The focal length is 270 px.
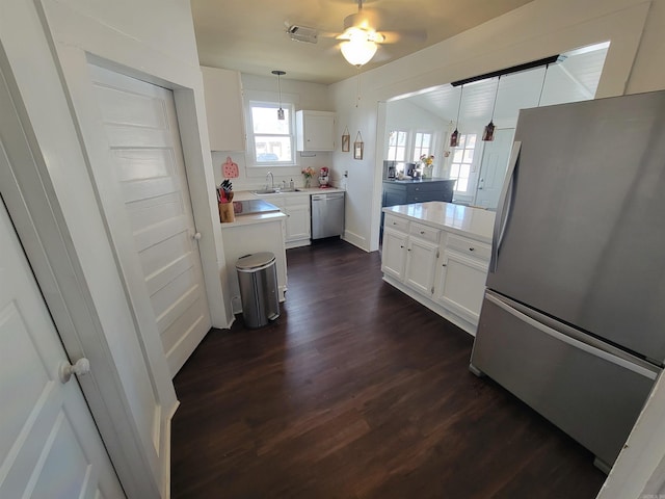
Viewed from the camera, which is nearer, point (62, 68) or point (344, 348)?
point (62, 68)

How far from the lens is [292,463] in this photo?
1.43 m

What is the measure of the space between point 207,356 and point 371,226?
2908 millimetres

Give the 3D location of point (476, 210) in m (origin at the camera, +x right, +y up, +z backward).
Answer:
(1.56, 0.42, -2.96)

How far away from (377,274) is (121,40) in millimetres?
3074

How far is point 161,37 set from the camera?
1589mm

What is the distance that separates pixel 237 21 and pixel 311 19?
25.8 inches

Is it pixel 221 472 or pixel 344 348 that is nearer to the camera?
pixel 221 472

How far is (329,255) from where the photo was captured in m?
4.27

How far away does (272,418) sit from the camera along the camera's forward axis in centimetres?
167

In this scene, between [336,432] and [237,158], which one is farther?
[237,158]

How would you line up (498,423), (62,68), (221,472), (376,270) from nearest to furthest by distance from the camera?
1. (62,68)
2. (221,472)
3. (498,423)
4. (376,270)

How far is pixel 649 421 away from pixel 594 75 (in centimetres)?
508

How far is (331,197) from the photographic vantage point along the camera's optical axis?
468cm

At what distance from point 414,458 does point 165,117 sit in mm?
2550

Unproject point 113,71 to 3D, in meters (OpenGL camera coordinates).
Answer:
(-1.11, 0.91, -1.39)

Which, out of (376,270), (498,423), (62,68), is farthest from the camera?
(376,270)

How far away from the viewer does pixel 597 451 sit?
1.41 meters

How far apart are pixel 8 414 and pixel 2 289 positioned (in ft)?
0.94

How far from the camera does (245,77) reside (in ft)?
13.6

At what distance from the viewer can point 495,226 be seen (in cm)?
167

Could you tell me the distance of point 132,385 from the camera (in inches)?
45.0

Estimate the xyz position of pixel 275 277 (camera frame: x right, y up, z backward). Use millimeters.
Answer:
(-530, -257, -2559)
